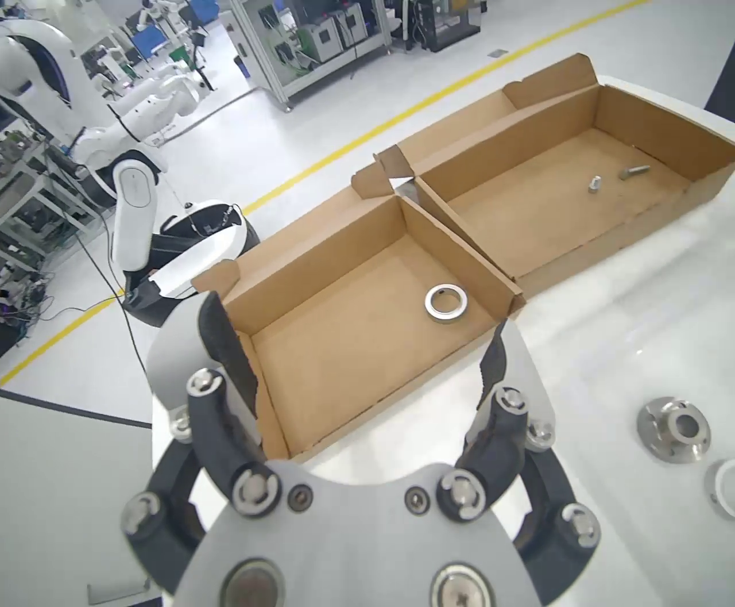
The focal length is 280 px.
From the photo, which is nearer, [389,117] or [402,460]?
[402,460]

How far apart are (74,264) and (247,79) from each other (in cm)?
282.1

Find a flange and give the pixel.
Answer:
[672, 429]

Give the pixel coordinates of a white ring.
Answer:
(724, 484)

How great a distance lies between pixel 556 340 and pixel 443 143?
17.77 inches

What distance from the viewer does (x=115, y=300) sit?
73.76 inches

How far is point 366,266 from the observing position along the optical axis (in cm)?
41.5

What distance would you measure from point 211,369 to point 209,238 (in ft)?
4.660

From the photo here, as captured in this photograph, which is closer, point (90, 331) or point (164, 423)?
point (164, 423)

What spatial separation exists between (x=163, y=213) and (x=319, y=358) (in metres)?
2.297

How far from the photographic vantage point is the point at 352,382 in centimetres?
33.3

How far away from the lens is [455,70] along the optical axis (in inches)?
77.81

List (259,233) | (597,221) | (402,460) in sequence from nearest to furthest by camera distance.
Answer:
(402,460) < (597,221) < (259,233)

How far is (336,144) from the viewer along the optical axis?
192.6 cm

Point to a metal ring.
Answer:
(444, 302)

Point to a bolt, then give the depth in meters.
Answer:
[633,171], 0.333 meters

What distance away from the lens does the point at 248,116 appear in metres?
2.655

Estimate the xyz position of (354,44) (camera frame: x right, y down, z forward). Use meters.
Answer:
(-0.027, -2.428, 2.417)

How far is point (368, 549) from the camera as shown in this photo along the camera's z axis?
0.049 metres

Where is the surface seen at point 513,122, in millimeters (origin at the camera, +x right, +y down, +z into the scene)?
(223, -263, 376)

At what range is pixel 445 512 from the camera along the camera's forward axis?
0.054m
